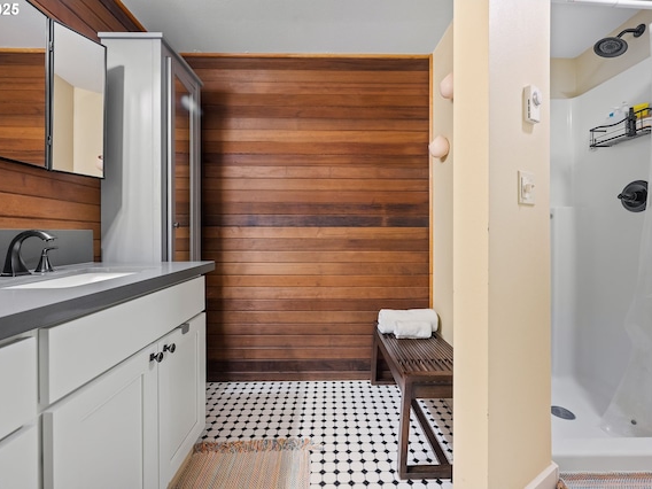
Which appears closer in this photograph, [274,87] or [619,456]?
[619,456]

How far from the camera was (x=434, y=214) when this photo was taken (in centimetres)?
232

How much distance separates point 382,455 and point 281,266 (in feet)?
4.31

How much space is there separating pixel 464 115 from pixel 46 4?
71.4 inches

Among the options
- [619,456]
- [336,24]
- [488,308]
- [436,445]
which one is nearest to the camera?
[488,308]

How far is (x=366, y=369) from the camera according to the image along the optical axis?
96.3 inches

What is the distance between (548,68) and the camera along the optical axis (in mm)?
1219

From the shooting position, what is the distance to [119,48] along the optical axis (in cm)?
176

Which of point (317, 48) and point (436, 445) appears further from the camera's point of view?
point (317, 48)

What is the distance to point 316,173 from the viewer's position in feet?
7.89

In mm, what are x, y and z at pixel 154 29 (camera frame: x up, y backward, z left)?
(1348, -2149, 1072)

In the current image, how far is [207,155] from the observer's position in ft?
7.88

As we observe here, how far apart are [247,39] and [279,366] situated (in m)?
2.24

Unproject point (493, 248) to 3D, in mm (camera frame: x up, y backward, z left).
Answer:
(-13, -1054, -527)

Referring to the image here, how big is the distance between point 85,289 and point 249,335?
64.9 inches

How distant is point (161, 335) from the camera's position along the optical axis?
1.19 m

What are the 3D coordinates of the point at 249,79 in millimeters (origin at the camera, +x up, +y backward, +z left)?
(1160, -2401, 535)

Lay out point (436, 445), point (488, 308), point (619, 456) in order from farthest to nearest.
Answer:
point (436, 445) → point (619, 456) → point (488, 308)

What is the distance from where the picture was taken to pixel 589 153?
2.05 meters

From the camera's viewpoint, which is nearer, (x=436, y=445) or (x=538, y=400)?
(x=538, y=400)

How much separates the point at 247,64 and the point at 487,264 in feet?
7.11

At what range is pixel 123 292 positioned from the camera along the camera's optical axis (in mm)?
944

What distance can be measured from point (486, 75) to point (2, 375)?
1382 millimetres
